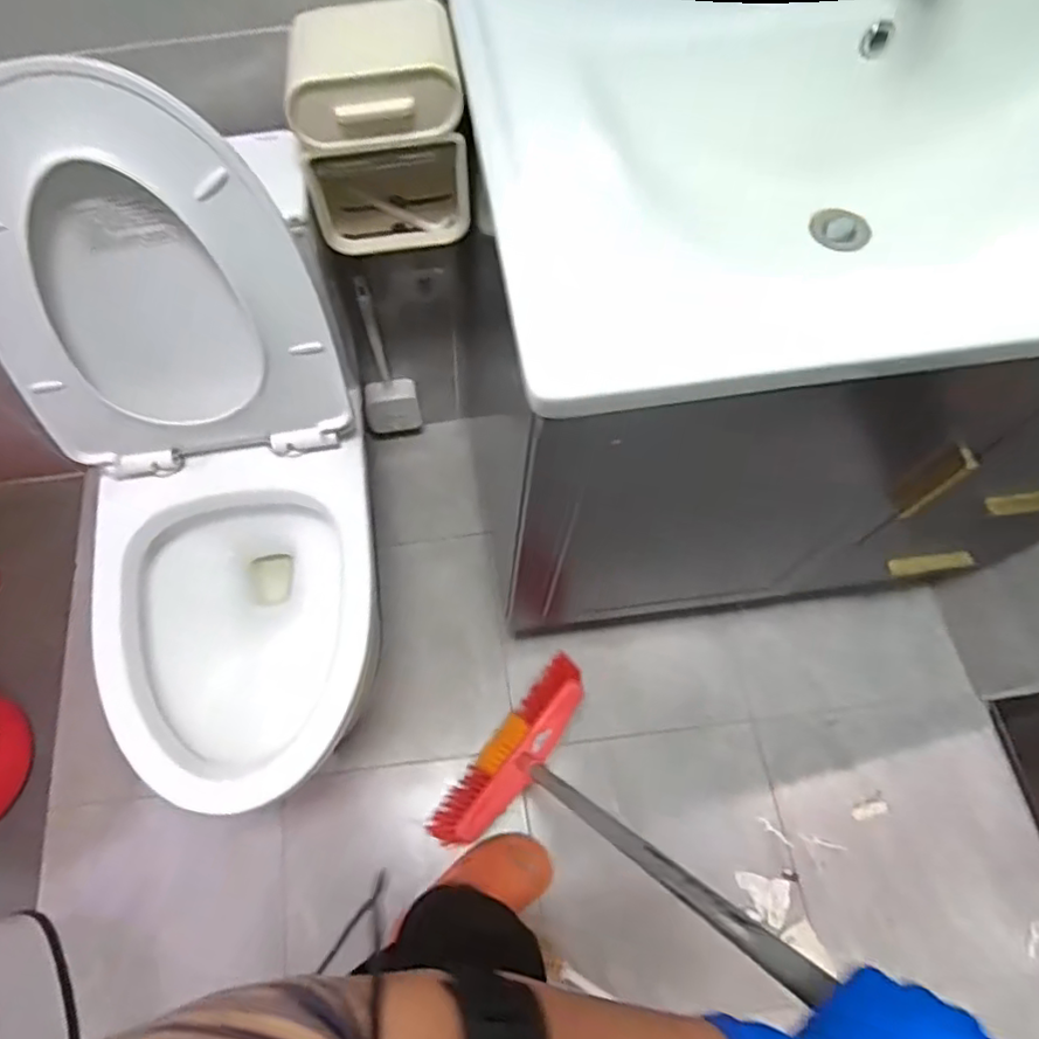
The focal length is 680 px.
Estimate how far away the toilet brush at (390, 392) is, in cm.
118.2
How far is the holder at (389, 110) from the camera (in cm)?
75.9
